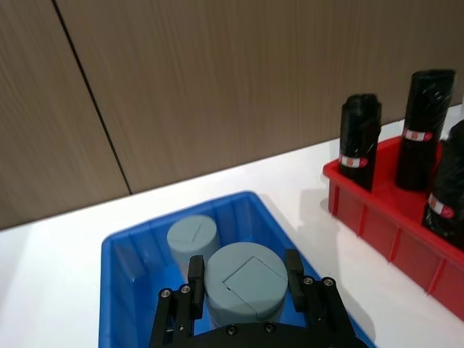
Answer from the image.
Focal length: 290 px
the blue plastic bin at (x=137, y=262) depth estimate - 12.6 in
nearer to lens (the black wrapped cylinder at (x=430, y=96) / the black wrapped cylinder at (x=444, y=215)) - the black wrapped cylinder at (x=444, y=215)
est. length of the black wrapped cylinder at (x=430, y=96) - 6.4 in
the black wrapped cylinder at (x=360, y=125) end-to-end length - 4.1 in
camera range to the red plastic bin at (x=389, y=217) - 11.3 in
